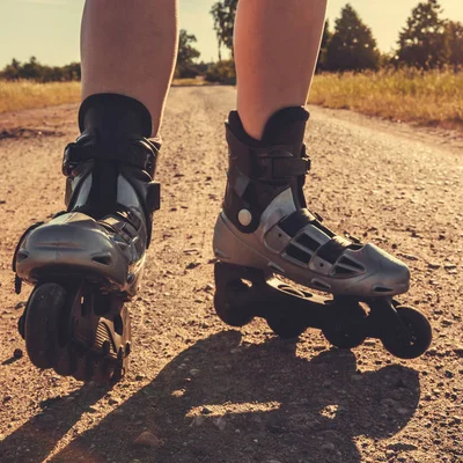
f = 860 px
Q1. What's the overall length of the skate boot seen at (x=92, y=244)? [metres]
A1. 0.30 m

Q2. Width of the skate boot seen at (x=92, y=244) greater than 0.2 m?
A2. no

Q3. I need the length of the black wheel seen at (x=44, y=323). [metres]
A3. 0.08 m

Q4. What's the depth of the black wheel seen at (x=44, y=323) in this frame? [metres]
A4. 0.82 m

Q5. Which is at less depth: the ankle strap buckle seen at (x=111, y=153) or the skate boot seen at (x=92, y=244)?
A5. the skate boot

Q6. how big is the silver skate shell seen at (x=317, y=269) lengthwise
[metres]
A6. 0.26 m

